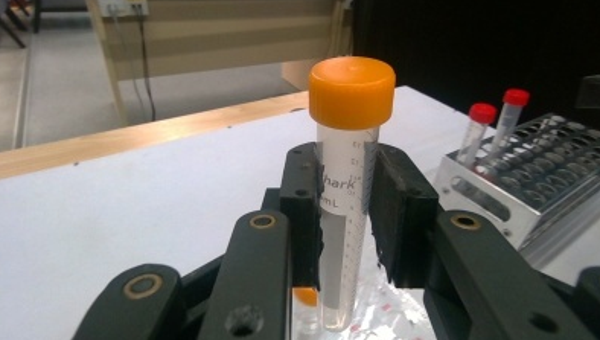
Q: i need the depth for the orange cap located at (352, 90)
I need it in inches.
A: Roughly 2.6 inches from the viewpoint.
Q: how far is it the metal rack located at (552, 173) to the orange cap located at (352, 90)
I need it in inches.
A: About 14.1 inches apart.
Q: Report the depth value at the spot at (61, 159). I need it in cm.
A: It's about 43.7 centimeters away.
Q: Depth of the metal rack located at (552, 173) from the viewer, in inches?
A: 12.8 inches, roughly.
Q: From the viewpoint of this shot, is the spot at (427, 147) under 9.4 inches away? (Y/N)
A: N
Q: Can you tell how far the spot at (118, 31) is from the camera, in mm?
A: About 1361 millimeters.
